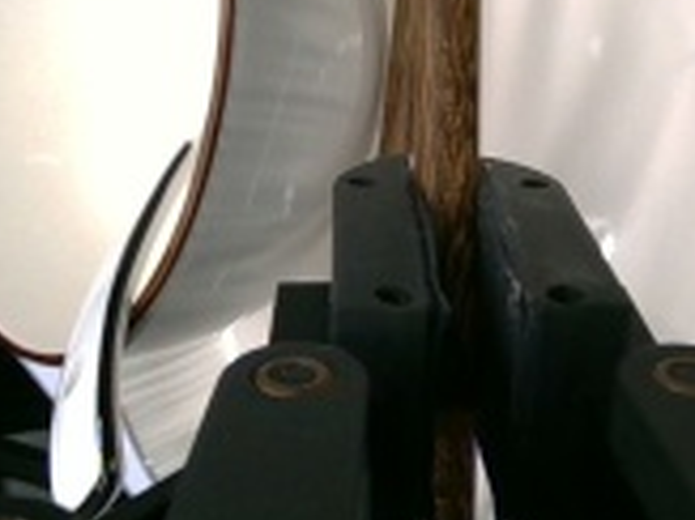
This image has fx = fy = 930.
What depth does the camera see the surface at column 10, row 74 at? A rough figure will do. -> 8 inches
Depth reading at the surface at column 236, row 130? A rough figure will do. -> 5 inches
Which is the closer of the two, the surface at column 70, row 513 or the surface at column 415, row 245? -> the surface at column 70, row 513
Straight-line distance, the surface at column 415, row 245 to the surface at column 10, row 74? A rough figure will do. -> 6 inches
Of the surface at column 645, row 436 and the surface at column 449, row 411, which is a longer way from the camera? -> the surface at column 449, row 411
what is distance of the surface at column 509, row 193 to the camera
A rough figure will do. -> 4 inches
Measure the straight-line distance from the surface at column 509, row 193 to the surface at column 449, row 411. A rough figure will do. -> 1 inch
